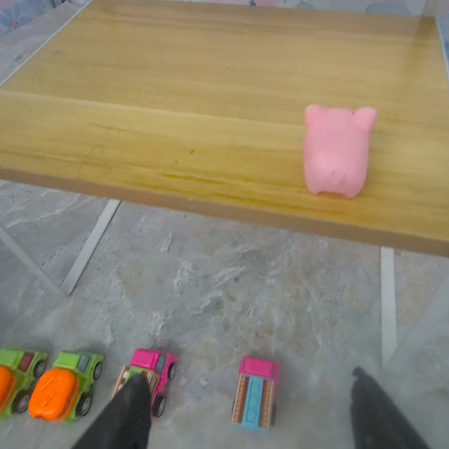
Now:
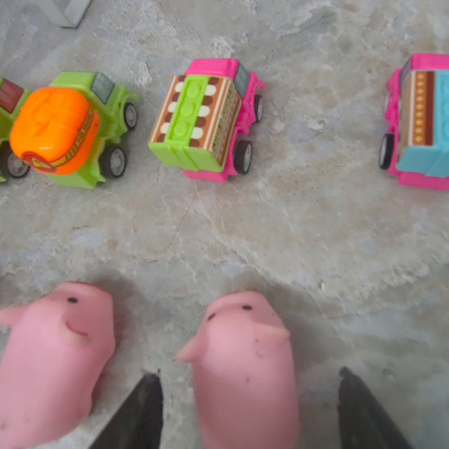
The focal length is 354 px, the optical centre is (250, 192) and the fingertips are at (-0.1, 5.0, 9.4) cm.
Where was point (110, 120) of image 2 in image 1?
[85, 379]
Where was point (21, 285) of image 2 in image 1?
out of view
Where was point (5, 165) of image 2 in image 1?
[16, 406]
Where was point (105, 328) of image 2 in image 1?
out of view
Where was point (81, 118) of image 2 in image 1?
[69, 391]
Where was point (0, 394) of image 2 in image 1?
out of view
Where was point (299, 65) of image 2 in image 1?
[199, 337]
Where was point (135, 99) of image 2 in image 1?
[101, 360]
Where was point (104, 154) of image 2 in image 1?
[79, 403]
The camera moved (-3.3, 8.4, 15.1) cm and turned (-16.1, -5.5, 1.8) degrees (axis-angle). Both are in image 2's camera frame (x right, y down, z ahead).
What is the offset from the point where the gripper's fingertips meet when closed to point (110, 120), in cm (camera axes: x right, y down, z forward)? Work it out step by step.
Match in image 1: (85, 379)
Lens distortion: small, but non-square pixels can throw off triangulation
Depth ≈ 15.2 cm
Right of the camera ≈ -6.0 cm
Down from the camera ≈ -2.9 cm
From the fingertips = (right, down, depth) − fingertips = (-6.0, -2.9, 15.2) − (-0.1, 5.0, 9.4) = (-5.9, -7.9, 5.8) cm
Would closing now pinch that exact spot? no
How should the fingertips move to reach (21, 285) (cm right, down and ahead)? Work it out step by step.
Match in image 1: out of view, so can't triangulate
Depth ≈ 14.4 cm
Right of the camera ≈ -9.3 cm
Down from the camera ≈ 3.6 cm
From the fingertips = (right, down, depth) − fingertips = (-9.3, 3.6, 14.4) − (-0.1, 5.0, 9.4) = (-9.2, -1.4, 5.0) cm
Would closing now pinch that exact spot? no
